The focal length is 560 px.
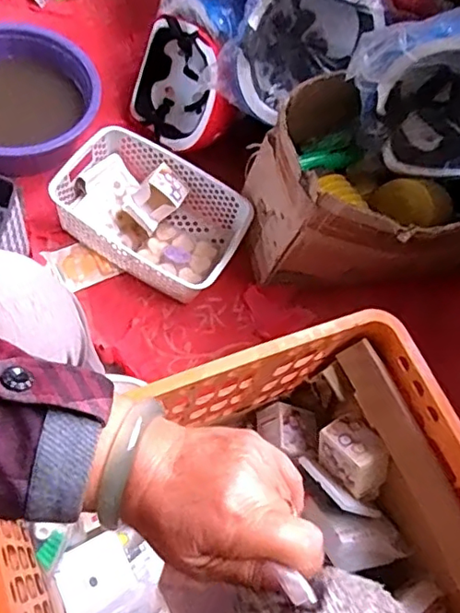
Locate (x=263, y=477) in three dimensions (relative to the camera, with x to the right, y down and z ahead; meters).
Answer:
(0.016, 0.085, 0.288)

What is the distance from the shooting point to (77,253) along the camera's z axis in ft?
3.016

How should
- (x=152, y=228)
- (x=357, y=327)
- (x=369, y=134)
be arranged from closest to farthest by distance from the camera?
(x=357, y=327) → (x=369, y=134) → (x=152, y=228)

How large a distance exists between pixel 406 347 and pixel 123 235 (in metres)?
0.502

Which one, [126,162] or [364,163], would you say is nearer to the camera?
[364,163]

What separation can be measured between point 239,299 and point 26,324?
0.591 meters

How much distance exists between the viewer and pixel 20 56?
0.995 metres

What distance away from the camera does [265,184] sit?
0.864m

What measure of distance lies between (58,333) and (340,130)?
671 millimetres

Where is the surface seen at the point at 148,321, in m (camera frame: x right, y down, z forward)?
(-0.131, 0.023, 0.889)

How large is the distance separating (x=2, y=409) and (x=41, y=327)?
0.093 meters

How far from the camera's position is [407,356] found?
0.630m

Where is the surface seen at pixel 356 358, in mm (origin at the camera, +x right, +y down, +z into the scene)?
(143, 59, 663)

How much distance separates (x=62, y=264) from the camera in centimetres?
90.0

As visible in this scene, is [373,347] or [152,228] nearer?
[373,347]

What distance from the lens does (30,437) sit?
0.290m

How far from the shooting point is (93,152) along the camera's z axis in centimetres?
92.5

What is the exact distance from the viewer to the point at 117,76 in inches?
44.49

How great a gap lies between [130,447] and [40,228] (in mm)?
697

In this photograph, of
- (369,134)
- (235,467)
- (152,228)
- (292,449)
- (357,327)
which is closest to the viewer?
(235,467)

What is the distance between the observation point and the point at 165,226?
37.62 inches

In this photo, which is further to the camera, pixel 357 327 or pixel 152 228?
pixel 152 228

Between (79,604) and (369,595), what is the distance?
0.511 metres
